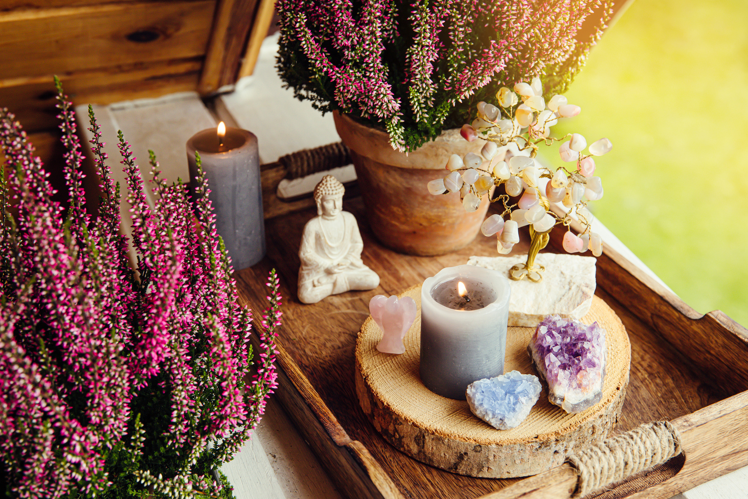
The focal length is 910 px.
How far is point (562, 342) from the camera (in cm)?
67.8
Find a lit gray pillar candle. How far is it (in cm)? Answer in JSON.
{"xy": [232, 189], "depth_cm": 79.9}
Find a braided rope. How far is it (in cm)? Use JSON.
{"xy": [625, 455], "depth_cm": 61.6}
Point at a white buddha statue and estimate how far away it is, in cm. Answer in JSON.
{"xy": [331, 249], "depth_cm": 79.9}
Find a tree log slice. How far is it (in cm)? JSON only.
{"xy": [463, 429], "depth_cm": 64.8}
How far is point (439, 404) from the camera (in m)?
0.67
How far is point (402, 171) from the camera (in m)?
0.79
